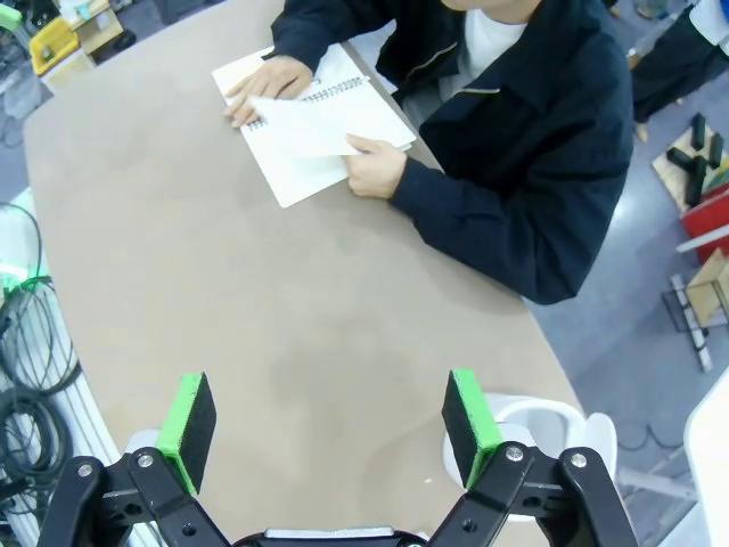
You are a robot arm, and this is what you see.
Judging from the image, how far is the open white spiral-bound notebook near column 291, row 184 from the thin white sheet near column 299, row 127 (mm)? Digits only.
84

Please determine how far apart point column 449, row 40 and point column 652, row 108 are. Answer in mm. Digits only.
1584

Quick one: depth of the thin white sheet near column 299, row 127 (mm)? Digits only.
551

Who is nearer to the camera, the open white spiral-bound notebook near column 291, row 184 or point column 652, row 108?
open white spiral-bound notebook near column 291, row 184

camera to point column 278, row 132 distance pls
Answer in mm. Digits only.
545

